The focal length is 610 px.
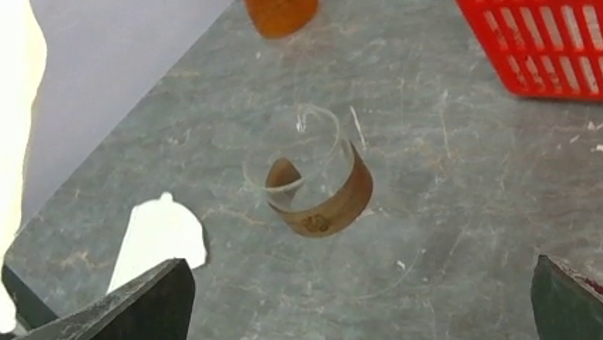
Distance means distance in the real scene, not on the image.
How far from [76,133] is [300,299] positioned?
1.647 feet

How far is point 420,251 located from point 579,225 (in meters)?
0.120

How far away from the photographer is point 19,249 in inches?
29.85

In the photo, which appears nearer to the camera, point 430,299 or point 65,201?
point 430,299

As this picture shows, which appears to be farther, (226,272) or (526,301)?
(226,272)

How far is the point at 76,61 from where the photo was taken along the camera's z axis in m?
0.844

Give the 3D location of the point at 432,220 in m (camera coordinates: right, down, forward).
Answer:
(0.106, 0.041, 0.478)

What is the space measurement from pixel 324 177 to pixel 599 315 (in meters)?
0.293

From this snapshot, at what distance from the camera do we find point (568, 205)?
1.392ft

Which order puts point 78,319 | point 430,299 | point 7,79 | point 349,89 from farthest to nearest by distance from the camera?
1. point 349,89
2. point 430,299
3. point 7,79
4. point 78,319

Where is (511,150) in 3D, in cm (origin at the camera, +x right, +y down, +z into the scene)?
(17.3, -1.6, 48.3)

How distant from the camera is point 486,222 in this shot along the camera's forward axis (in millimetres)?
451

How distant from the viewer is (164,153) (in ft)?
2.418

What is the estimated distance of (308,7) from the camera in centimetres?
76.6

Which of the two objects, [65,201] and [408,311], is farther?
[65,201]

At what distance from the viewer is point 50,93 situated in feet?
2.724

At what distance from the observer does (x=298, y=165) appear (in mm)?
452

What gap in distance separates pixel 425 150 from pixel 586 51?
0.161 m

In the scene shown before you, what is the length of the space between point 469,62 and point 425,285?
0.241m

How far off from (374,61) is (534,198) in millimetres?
266

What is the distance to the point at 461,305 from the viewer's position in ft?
1.368

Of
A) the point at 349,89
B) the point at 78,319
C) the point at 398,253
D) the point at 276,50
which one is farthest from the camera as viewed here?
the point at 276,50

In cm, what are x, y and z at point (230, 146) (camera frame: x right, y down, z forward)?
(-7.4, -2.5, 67.9)
